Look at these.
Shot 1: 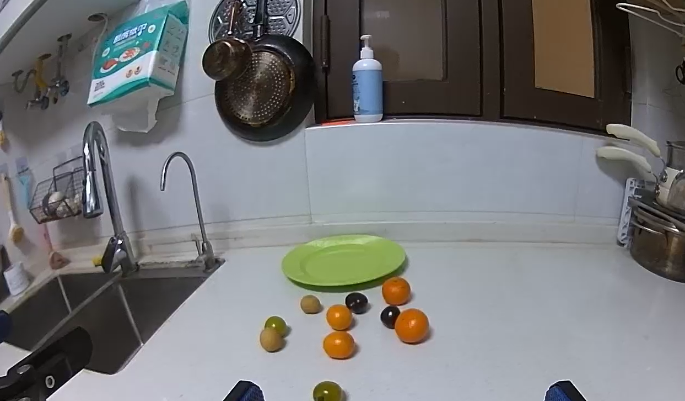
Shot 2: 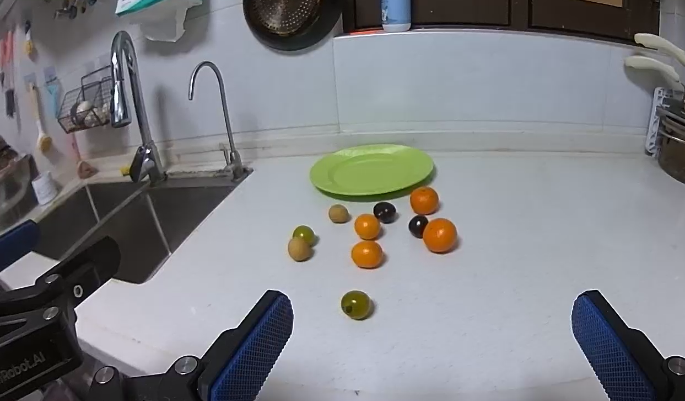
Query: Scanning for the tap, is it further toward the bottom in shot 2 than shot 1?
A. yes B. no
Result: B.
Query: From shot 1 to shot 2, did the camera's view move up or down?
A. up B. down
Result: B.
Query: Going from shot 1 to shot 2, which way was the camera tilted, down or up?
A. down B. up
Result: A.
